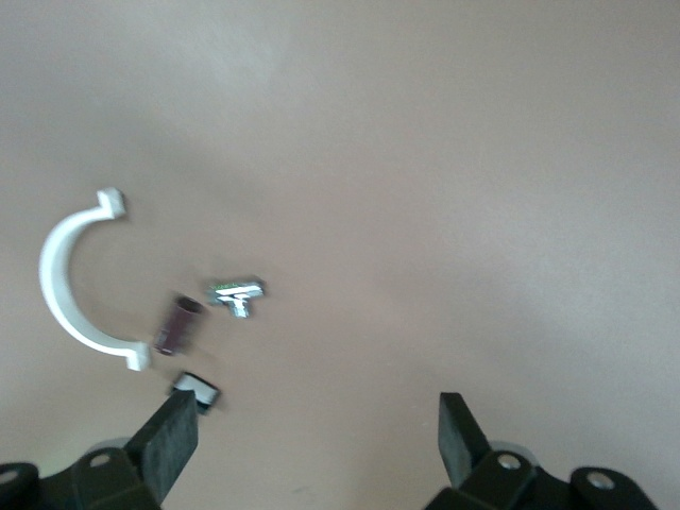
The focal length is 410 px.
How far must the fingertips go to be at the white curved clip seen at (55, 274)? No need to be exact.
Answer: 0.42 metres
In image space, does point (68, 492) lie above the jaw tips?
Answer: no
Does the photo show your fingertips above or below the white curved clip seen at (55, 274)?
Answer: below
